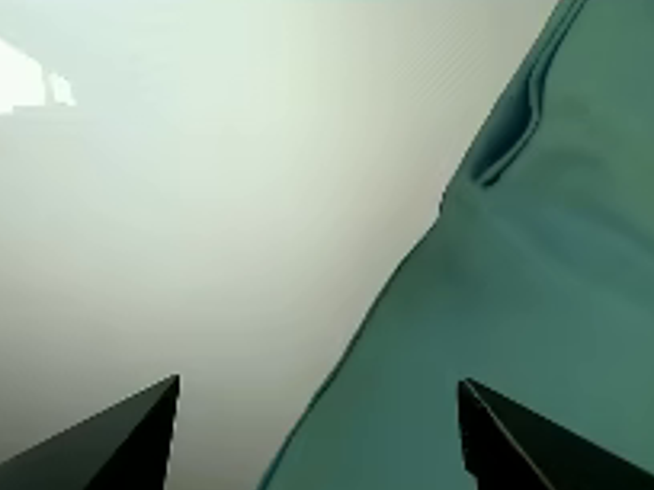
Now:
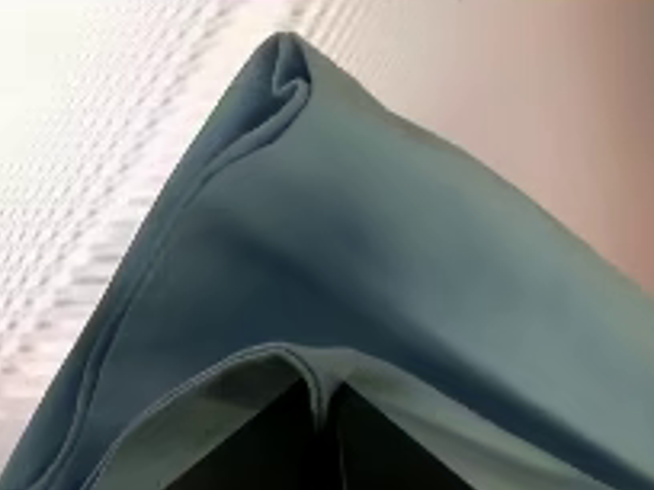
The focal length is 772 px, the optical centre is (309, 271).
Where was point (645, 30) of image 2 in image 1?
out of view
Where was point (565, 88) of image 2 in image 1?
out of view
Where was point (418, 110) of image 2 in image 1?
out of view
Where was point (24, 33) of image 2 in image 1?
out of view
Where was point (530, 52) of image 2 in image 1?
out of view
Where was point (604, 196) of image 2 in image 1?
out of view
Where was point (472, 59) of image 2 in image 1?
out of view
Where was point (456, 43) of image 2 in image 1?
out of view
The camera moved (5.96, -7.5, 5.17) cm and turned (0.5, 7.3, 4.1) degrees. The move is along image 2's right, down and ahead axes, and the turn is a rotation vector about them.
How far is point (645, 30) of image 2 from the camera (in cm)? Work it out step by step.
Same point in image 1: out of view, so can't triangulate
Depth by eye ≈ 27.4 cm
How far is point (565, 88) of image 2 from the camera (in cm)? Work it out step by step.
Same point in image 1: out of view, so can't triangulate
Depth by eye ≈ 26.8 cm
